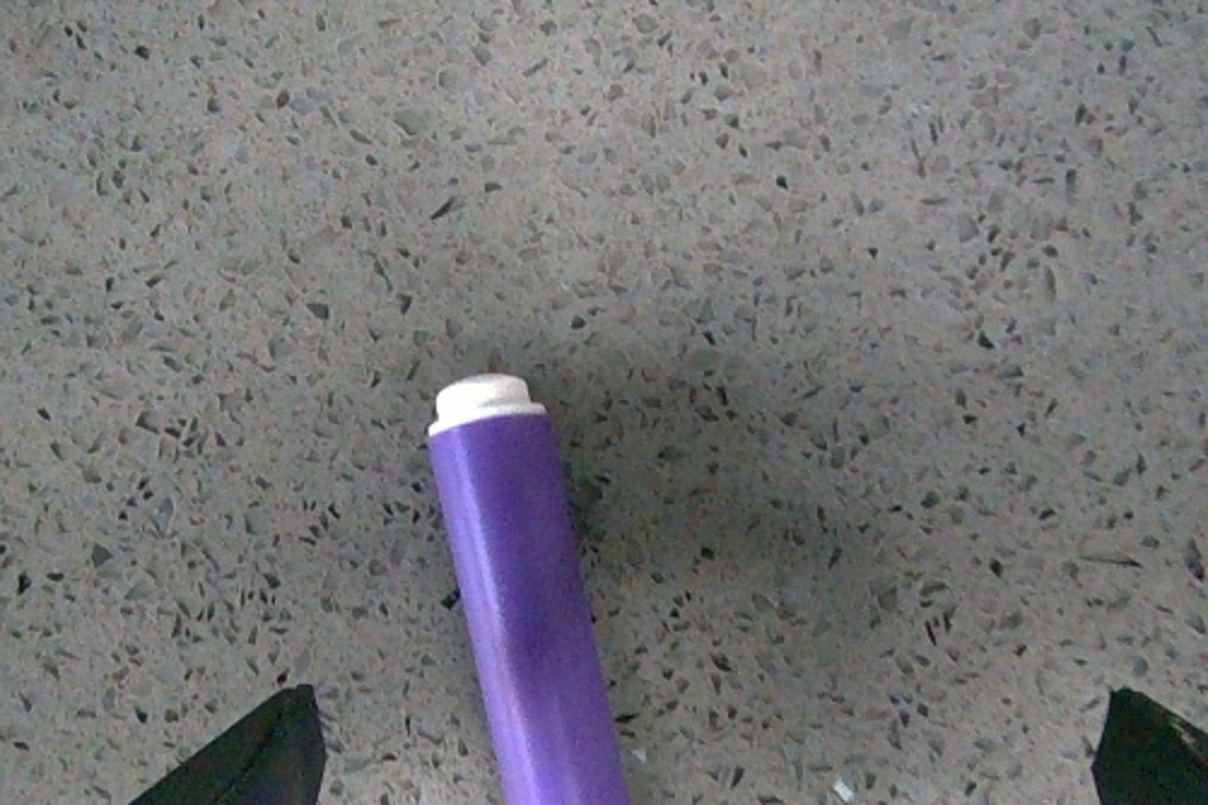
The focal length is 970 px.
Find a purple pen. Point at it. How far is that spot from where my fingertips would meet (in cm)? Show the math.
Where the fingertips would meet: at (696, 728), depth ≈ 10.2 cm
Purple pen: at (497, 461), depth ≈ 11.9 cm
Ahead = object depth - fingertip depth = 11.9 - 10.2 = 1.7 cm
Right of the fingertips ≈ -2.3 cm
Down from the fingertips ≈ -2.9 cm
Distance = √(ahead² + right² + down²) = √(1.7² + (-2.3)² + (-2.9)²) = 4.1 cm
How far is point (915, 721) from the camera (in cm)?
13.2
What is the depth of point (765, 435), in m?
0.133
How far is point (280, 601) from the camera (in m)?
0.132
